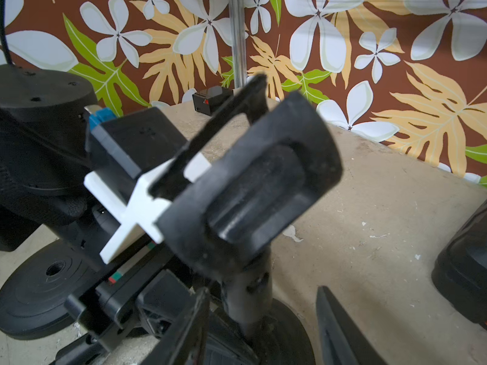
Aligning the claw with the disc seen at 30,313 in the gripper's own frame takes 0.23 metres left and 0.11 metres down.
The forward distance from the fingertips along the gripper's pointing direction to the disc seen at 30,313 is 0.06 metres.
